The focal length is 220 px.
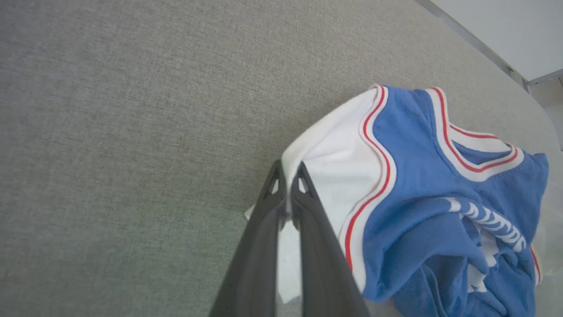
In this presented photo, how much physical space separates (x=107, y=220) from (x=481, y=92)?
0.45m

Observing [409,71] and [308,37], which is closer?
[308,37]

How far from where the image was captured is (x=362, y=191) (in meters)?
0.16

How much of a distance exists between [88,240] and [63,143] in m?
0.06

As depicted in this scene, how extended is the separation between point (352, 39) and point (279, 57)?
87 millimetres

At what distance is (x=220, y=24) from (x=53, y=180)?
0.14 m

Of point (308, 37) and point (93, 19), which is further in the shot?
point (308, 37)

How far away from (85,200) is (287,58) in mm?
163

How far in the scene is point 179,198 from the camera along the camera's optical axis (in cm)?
12.9

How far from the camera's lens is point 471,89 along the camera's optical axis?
292mm

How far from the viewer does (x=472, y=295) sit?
0.638ft

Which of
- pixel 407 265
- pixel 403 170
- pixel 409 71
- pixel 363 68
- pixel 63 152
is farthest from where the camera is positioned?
pixel 409 71

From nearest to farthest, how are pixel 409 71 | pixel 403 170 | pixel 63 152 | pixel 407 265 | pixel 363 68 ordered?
1. pixel 63 152
2. pixel 407 265
3. pixel 403 170
4. pixel 363 68
5. pixel 409 71

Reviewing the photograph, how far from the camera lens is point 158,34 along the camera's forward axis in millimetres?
139

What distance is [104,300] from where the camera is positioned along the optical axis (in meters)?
0.11

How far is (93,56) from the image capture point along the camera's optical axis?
0.12m

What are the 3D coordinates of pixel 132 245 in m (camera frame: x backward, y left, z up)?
(-0.117, 0.084, -0.054)

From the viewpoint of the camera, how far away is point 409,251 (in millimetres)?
148

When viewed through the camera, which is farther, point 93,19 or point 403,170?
point 403,170

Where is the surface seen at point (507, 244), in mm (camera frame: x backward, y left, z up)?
(-212, -238, -100)

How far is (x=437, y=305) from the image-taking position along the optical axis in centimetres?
14.9

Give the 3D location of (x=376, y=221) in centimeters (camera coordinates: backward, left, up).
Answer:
(-16.4, -7.3, -5.5)

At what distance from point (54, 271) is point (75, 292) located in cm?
1.6
